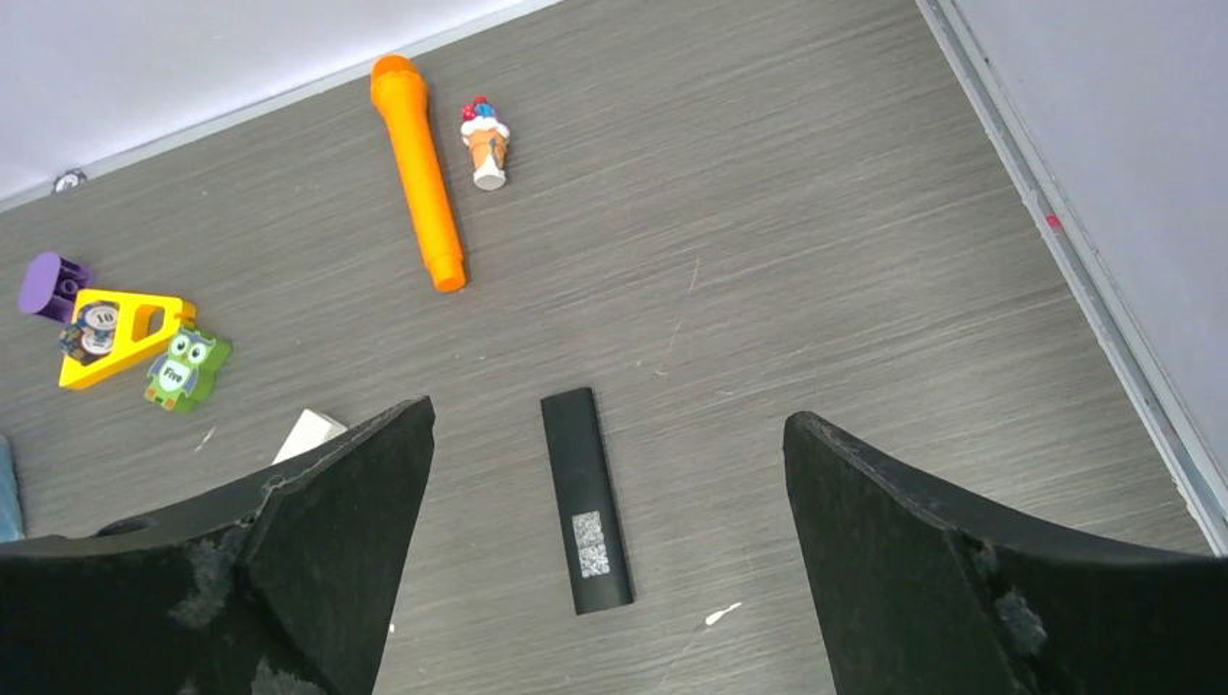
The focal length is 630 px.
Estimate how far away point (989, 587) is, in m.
0.067
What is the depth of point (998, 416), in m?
0.405
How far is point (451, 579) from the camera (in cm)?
44.9
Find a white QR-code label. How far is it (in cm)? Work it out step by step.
Location: (585, 521)
Edges: (585, 512), (596, 575)
Apparent span = sqrt((596 - 585)**2 + (575 - 512)**2) = 64 px
Actual span ~ 4.1 cm
Distance = focal length * actual span / apparent span = 630 * 4.1 / 64 = 40.4 cm
